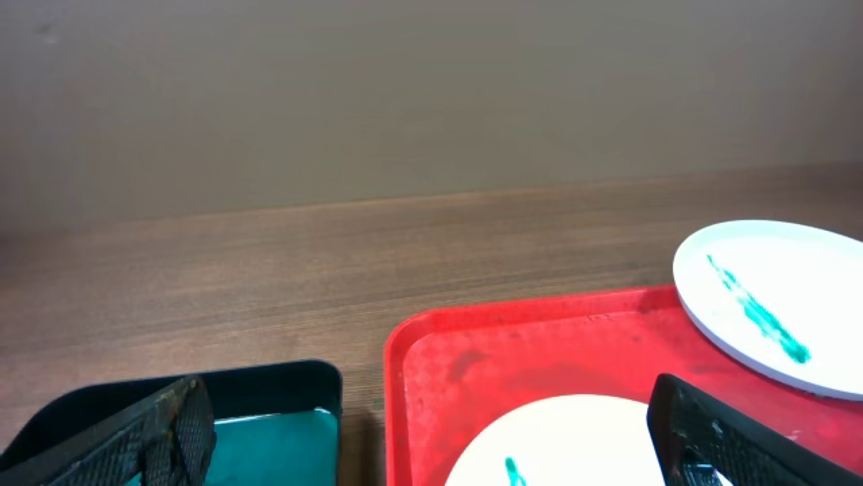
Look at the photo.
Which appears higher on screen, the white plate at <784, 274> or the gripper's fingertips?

the white plate at <784, 274>

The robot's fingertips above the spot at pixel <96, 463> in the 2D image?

yes

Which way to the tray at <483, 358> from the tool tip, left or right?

right

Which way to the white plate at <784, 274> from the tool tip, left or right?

right

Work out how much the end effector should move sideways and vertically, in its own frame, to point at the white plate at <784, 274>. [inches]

right 12.0 in, down 4.6 in

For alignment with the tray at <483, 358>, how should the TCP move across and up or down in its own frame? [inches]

right 1.5 in, down 6.1 in

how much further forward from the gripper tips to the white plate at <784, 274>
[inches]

10.1 in

